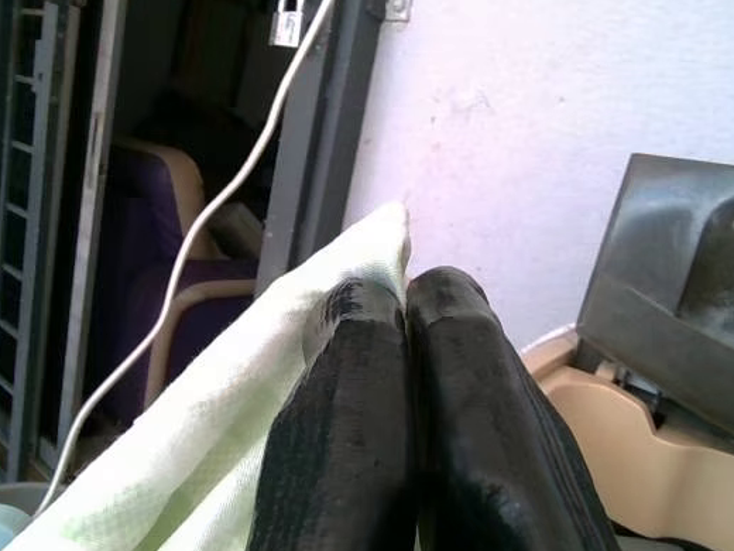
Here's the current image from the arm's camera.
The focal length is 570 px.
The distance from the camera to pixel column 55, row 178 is 1.21 m.
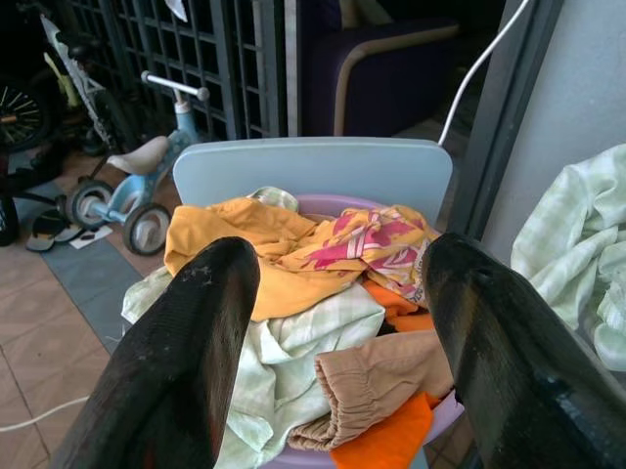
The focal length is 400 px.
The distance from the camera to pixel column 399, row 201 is 0.58 m.
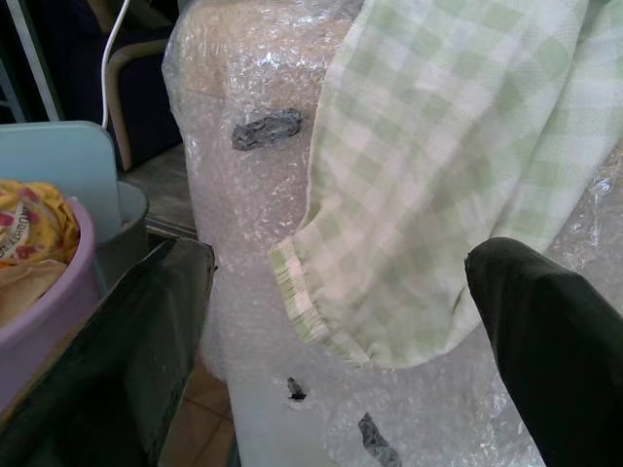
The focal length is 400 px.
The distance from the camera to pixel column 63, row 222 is 0.47 m.
